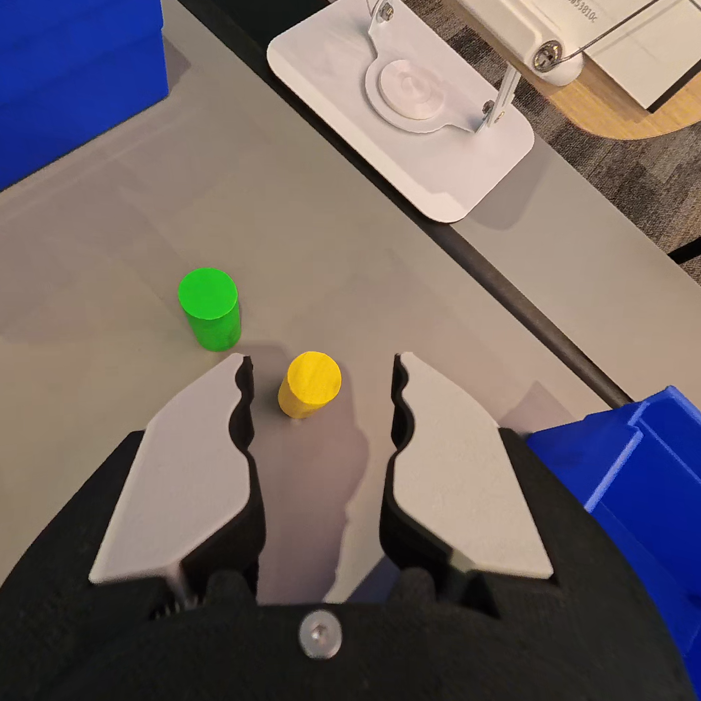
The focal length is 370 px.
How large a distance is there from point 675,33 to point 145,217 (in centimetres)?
30.4

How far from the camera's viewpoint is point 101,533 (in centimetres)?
6.2

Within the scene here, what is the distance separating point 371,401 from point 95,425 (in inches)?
7.17

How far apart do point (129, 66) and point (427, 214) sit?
9.34 inches

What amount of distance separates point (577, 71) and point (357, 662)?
10.27 inches

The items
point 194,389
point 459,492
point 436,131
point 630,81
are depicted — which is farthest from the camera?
point 436,131

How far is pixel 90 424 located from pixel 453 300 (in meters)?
0.278

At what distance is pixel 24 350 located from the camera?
219mm

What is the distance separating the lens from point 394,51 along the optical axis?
0.367 m

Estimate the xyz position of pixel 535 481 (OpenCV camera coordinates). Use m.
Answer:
(0.039, 0.028, 0.079)

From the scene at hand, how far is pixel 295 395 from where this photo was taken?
0.637ft

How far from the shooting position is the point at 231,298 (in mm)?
201

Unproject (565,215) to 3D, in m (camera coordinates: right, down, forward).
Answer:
(0.200, -0.123, 0.372)

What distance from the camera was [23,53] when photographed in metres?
0.199

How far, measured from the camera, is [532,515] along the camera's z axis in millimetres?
71

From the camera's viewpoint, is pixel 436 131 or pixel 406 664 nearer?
pixel 406 664

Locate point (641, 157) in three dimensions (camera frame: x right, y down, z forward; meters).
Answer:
(1.164, -0.758, 1.633)

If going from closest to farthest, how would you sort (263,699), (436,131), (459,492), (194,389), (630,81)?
(263,699), (459,492), (194,389), (630,81), (436,131)

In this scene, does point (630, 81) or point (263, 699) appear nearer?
point (263, 699)

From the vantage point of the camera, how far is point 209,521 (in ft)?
0.215

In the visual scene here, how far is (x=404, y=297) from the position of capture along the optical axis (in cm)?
30.1

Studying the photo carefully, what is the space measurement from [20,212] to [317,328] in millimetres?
216
